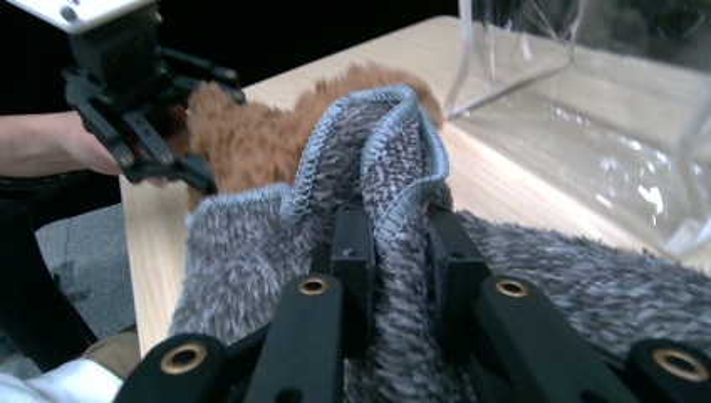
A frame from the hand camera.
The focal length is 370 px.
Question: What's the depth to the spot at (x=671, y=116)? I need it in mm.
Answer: 346 mm

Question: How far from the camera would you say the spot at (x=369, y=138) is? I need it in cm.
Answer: 10.0 cm

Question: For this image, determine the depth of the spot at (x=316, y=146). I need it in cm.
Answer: 10.0 cm

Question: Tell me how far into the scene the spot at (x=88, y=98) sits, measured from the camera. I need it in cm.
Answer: 22.5 cm

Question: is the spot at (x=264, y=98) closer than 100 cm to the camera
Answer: yes

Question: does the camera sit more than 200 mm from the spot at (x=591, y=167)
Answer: yes

